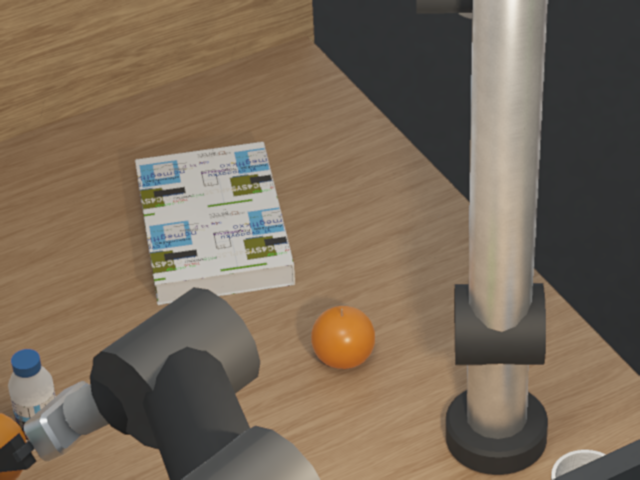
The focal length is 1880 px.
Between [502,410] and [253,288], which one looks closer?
[502,410]

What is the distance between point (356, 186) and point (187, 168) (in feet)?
0.689

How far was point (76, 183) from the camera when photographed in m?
2.358

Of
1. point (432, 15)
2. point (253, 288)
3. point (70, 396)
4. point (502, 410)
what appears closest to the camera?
point (70, 396)

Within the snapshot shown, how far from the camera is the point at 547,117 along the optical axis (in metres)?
3.753

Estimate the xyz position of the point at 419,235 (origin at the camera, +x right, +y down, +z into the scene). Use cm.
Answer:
(11.9, -0.5, 225.4)

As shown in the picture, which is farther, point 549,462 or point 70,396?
point 549,462

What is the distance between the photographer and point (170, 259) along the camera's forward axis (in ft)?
7.192

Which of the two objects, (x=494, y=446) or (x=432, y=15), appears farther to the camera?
(x=432, y=15)

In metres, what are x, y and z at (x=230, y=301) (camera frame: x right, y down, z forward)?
(-0.104, 0.071, 2.180)

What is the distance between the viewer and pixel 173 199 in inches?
89.57

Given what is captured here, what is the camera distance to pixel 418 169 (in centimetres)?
234.9

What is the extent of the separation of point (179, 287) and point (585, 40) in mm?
1974

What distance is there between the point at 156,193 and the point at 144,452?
15.67 inches

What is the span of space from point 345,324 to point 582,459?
0.334 meters

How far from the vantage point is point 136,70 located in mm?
2472

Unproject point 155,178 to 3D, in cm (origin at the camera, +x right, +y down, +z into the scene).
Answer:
(-20.2, -7.5, 230.7)

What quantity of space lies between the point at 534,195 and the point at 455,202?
56.1 cm

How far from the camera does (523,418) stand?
195.3 centimetres

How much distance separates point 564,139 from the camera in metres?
3.697

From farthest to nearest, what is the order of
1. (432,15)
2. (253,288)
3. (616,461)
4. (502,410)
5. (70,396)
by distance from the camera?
1. (432,15)
2. (253,288)
3. (502,410)
4. (70,396)
5. (616,461)

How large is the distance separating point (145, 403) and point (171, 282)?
52.6cm

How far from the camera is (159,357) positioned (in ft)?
5.398
